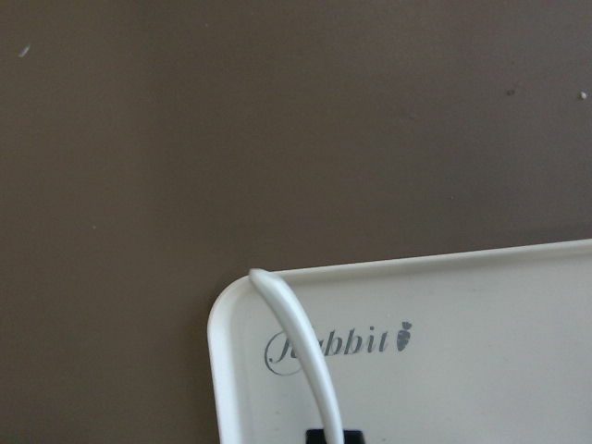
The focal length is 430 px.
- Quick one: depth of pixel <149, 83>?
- Maybe 26.9 centimeters.
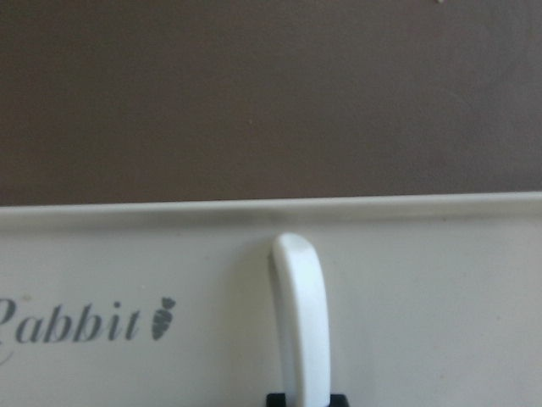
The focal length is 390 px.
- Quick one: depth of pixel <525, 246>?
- Maybe 15.7 centimeters.
